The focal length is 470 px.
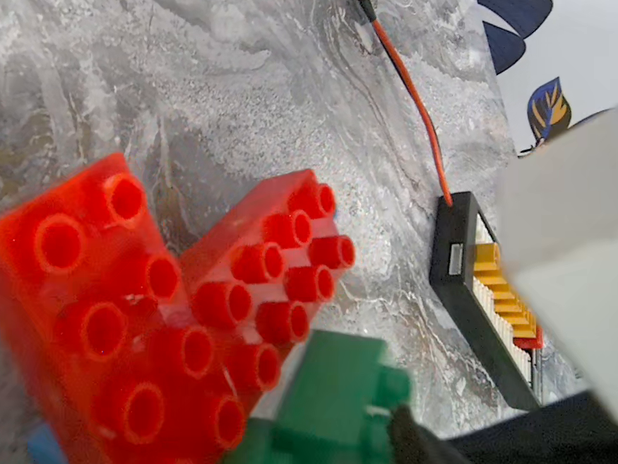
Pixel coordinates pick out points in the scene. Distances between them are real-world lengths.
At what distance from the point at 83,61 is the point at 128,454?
0.10 meters

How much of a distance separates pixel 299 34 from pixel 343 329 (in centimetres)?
12.9

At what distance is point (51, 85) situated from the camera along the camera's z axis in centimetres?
11.2

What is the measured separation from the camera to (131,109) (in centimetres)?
13.5

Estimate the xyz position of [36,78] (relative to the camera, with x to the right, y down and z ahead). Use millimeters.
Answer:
(-71, -38, 109)

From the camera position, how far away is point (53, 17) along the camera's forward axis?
0.11 m

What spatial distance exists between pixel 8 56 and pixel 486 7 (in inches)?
23.44

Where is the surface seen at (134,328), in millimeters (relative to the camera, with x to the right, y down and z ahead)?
(-33, 17, 86)

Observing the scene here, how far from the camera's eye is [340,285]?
0.744 ft

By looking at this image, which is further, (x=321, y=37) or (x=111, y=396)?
(x=321, y=37)

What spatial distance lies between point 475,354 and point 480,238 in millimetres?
71

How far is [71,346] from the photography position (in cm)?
7.4

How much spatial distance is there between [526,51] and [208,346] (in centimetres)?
59.1

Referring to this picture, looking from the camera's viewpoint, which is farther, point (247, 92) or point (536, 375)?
point (536, 375)

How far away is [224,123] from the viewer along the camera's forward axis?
0.17m

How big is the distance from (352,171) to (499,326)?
15.2 cm

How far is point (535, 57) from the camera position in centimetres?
59.2

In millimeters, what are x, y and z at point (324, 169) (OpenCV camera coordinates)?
(5, -28, 229)

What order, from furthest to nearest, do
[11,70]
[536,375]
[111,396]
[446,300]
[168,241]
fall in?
[536,375]
[446,300]
[168,241]
[11,70]
[111,396]

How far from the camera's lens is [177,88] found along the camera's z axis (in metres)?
0.15

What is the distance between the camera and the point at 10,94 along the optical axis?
10.2cm

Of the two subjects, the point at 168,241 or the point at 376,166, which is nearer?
the point at 168,241

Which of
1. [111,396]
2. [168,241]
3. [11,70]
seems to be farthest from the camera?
[168,241]
